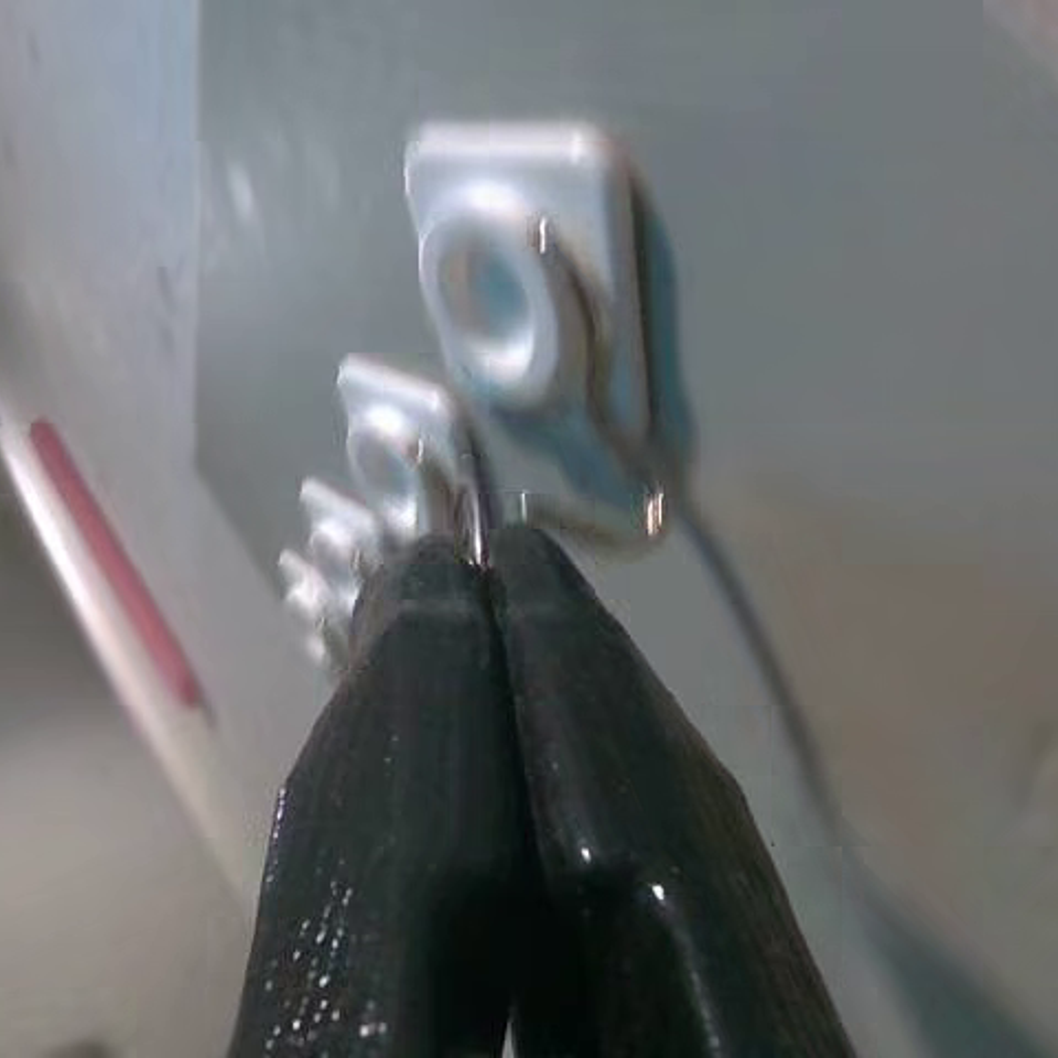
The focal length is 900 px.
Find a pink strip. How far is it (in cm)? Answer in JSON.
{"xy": [133, 594], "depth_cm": 76.9}
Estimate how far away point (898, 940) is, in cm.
13.6
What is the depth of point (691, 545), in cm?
13.4
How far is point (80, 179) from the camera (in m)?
0.349
